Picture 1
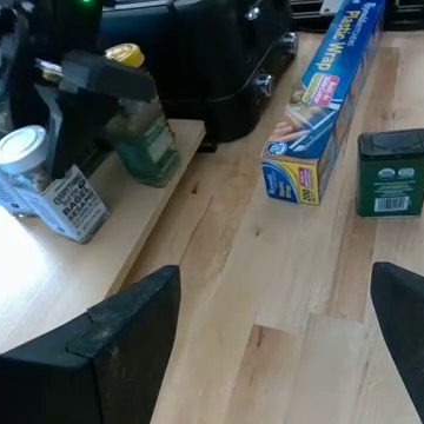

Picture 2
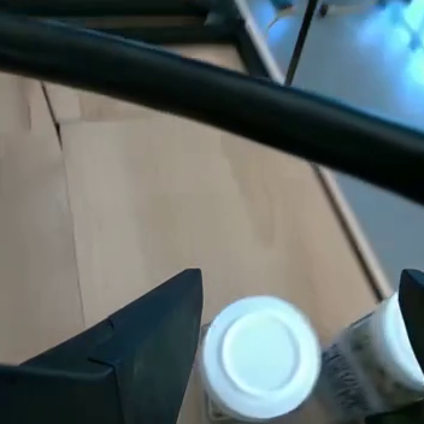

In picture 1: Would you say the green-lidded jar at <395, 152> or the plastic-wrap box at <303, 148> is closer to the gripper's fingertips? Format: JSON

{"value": "green-lidded jar"}

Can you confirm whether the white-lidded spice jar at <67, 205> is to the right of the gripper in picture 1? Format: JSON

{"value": false}

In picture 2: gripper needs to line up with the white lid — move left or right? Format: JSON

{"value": "right"}

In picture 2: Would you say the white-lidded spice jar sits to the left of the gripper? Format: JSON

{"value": false}

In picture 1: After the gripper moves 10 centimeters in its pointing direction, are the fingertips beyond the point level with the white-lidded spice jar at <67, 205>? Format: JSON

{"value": false}

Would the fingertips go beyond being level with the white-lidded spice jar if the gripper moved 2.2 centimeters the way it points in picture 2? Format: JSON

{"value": false}

